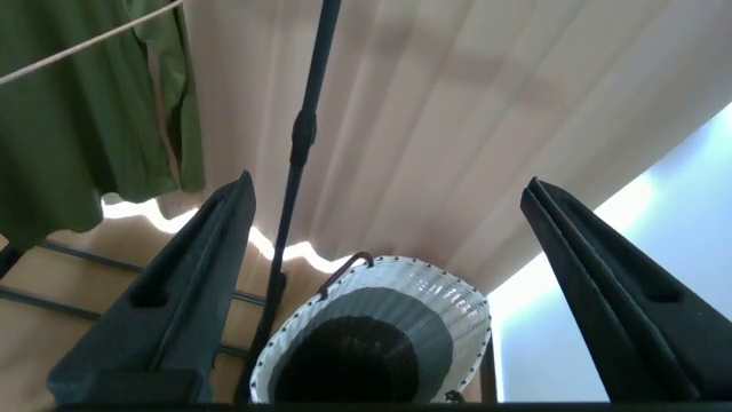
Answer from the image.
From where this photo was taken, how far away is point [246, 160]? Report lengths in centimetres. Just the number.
97.2
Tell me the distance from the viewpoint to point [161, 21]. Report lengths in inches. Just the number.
25.3
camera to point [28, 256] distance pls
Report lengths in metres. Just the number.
0.940
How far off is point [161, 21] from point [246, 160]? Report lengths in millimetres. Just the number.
389
